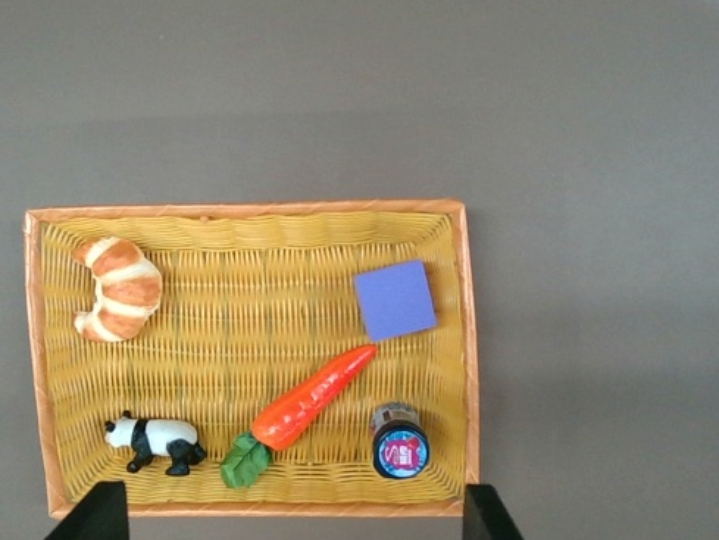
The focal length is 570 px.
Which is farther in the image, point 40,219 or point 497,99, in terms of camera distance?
point 497,99

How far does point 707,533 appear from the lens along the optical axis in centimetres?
57.8

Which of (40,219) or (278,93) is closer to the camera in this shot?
(40,219)

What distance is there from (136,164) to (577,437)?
52.0cm

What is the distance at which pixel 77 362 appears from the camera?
0.54 metres

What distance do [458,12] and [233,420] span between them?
45.8 cm

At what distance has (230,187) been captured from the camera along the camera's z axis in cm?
56.5

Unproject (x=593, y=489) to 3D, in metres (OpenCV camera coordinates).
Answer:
(0.236, 0.222, 0.574)

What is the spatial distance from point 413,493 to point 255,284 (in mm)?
249

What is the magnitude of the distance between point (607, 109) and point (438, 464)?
381 millimetres

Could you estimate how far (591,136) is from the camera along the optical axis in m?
0.57

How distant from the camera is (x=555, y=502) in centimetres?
57.3

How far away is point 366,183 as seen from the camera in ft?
1.87

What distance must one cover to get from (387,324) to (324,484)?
17.2 centimetres

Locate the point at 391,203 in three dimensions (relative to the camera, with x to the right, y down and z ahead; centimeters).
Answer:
(2.8, -5.7, 50.5)

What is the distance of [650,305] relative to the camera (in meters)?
0.58

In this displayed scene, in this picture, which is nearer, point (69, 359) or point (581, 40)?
point (69, 359)

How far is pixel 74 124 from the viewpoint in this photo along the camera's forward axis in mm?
561

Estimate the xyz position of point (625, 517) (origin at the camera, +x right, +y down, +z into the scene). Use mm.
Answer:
(270, 251, 575)

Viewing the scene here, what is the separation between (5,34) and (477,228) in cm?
50.7

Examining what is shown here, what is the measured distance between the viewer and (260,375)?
1.840 feet
